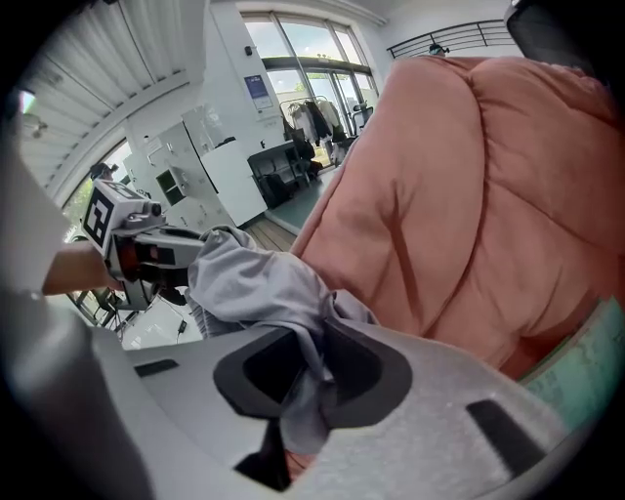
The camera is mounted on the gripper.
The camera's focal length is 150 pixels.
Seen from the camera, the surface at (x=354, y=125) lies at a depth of 2.3 m.
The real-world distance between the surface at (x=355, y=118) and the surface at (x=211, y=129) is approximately 2.5 m.
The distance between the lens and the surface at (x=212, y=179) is 1.5 m.
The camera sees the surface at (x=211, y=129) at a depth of 1.3 m.
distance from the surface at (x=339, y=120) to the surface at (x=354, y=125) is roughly 0.3 m
